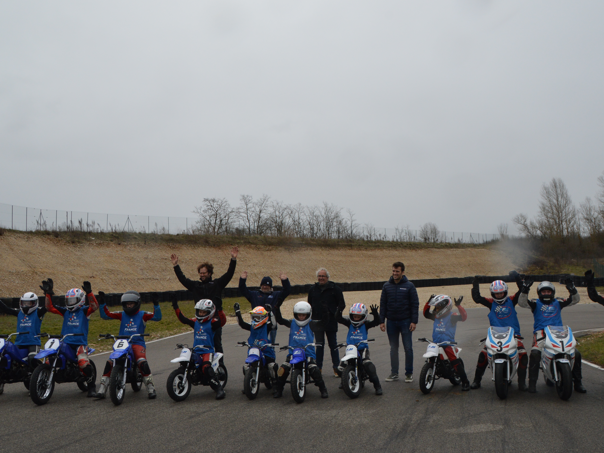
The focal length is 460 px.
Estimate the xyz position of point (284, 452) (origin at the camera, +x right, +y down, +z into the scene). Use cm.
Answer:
(-18, 237, 482)

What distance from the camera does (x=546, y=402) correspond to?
6543mm

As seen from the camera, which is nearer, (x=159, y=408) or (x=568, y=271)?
(x=159, y=408)

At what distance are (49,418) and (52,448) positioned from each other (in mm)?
1406

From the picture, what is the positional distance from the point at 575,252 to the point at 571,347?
2633 inches

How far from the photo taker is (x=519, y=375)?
728cm

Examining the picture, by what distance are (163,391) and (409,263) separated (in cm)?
5386

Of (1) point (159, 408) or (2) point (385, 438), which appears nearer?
(2) point (385, 438)

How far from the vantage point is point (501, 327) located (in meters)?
7.32

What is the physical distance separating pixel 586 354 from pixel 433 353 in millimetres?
5827

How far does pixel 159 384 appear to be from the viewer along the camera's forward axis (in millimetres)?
8607

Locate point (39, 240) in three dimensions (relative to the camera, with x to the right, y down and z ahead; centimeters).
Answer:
(-2197, 123, 3966)

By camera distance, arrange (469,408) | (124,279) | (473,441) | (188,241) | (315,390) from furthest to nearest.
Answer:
1. (188,241)
2. (124,279)
3. (315,390)
4. (469,408)
5. (473,441)

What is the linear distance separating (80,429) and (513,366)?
6.14 metres

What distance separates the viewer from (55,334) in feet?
43.1

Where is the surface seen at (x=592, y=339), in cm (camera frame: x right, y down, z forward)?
(864, 336, 1319)

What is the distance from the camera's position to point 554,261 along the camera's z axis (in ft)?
203

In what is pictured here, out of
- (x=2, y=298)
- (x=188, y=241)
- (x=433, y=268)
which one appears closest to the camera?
(x=2, y=298)

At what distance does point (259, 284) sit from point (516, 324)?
3582cm

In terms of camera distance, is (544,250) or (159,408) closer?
(159,408)

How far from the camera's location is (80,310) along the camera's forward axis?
834 centimetres

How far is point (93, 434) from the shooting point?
5.57 meters

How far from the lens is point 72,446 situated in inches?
203
